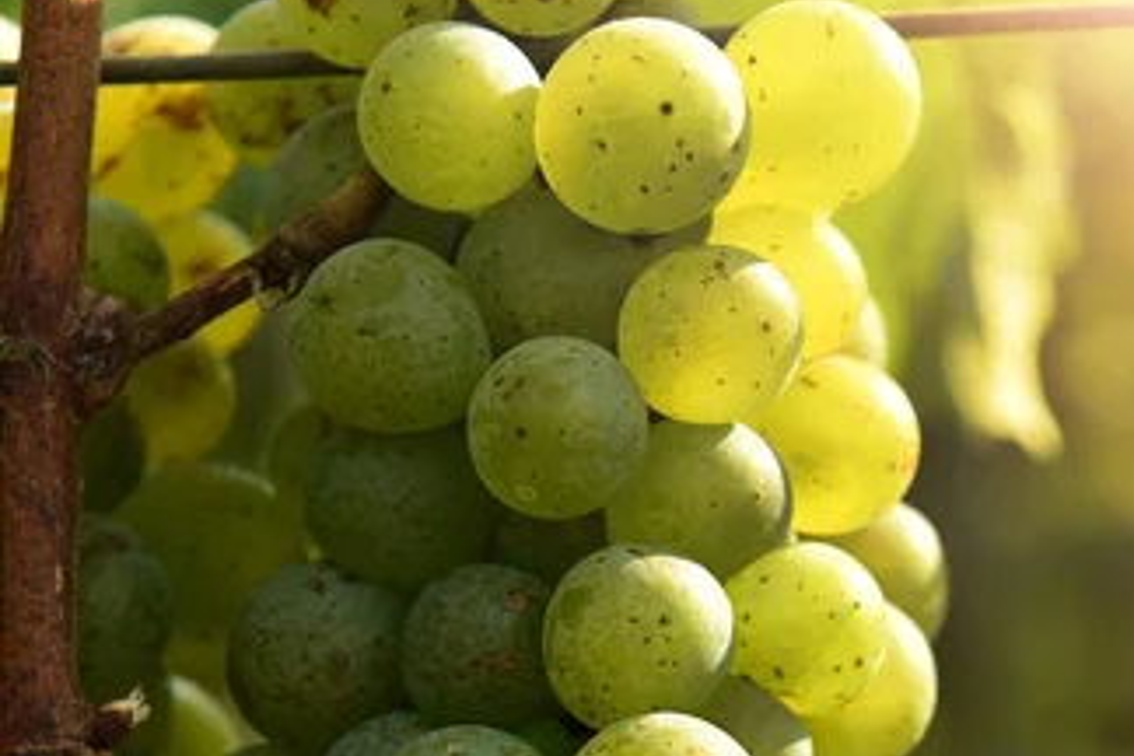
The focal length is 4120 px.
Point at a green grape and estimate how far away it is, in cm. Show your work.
Location: (551, 271)
Edges: (456, 260), (691, 236)
Size in the image = √((691 − 456)² + (260 − 236)²) = 236 px
Physical size ≈ 1.6 cm
Distance = focal length × physical size / size in the image = 4120 × 1.6 / 236 = 27.9 cm
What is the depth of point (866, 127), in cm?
28.9
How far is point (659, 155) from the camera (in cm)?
27.4
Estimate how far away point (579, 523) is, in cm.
28.4
